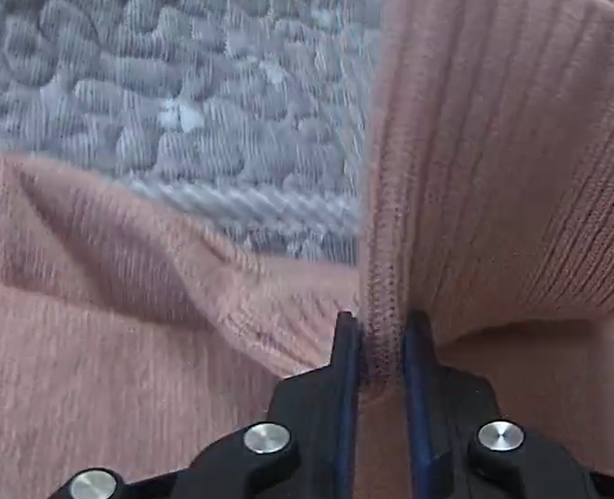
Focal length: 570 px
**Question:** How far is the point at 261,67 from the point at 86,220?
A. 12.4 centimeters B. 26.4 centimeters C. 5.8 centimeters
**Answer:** A

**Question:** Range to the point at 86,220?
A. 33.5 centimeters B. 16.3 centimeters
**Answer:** B

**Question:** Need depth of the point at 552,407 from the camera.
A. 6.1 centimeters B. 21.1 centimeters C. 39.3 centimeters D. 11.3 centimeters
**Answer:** B

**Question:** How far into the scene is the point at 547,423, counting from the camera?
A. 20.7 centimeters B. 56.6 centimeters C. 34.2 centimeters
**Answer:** A

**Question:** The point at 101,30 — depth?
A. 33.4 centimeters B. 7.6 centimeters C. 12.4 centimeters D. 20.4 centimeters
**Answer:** D

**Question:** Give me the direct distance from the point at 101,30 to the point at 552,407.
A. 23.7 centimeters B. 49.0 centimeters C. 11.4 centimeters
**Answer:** A

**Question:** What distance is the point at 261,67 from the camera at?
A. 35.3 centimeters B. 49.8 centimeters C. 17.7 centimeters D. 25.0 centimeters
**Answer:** D

